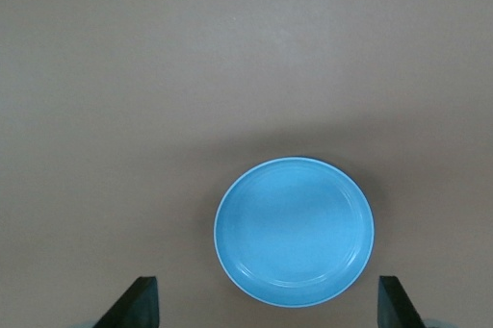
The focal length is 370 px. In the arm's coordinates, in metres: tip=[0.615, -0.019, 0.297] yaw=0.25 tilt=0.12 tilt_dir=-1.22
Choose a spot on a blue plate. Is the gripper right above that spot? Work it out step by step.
Blue plate: pixel (295, 220)
Where the gripper would land: (281, 143)
Offset right in the picture: about 0.015 m
Offset up in the picture: about -0.099 m
Picture right, in the arm's axes = (cos(yaw), sin(yaw)) = (cos(0.25), sin(0.25)) = (0.969, 0.247)
Picture up, in the arm's axes = (-sin(yaw), cos(yaw)) = (-0.247, 0.969)
Move = offset right * picture right + offset up * picture up = 0.015 * (0.969, 0.247) + (-0.099) * (-0.247, 0.969) = (0.039, -0.092) m
New position = tip + move = (0.615, -0.019) + (0.039, -0.092) = (0.654, -0.111) m
Length of the move = sqrt(0.039^2 + (-0.092)^2) = 0.100 m
Lined up (within 0.02 m)? 0.100 >= 0.02, so no
